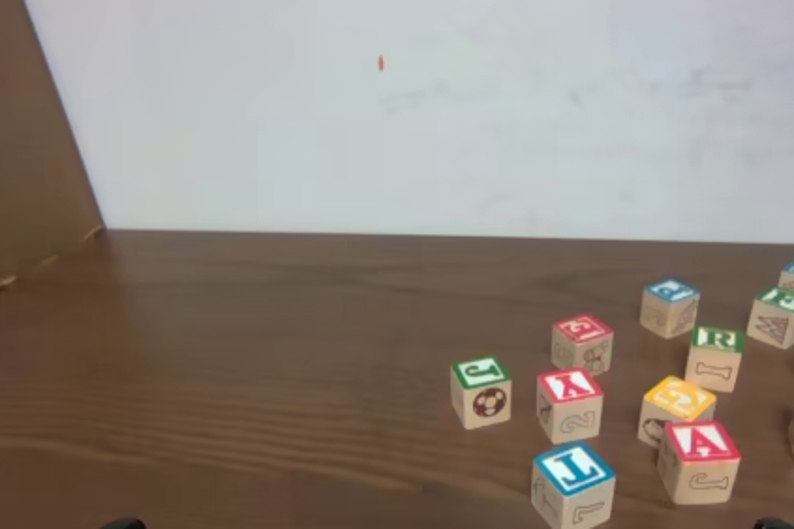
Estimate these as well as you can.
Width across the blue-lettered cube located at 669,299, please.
~1.5 inches
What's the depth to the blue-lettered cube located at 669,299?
~16.9 inches
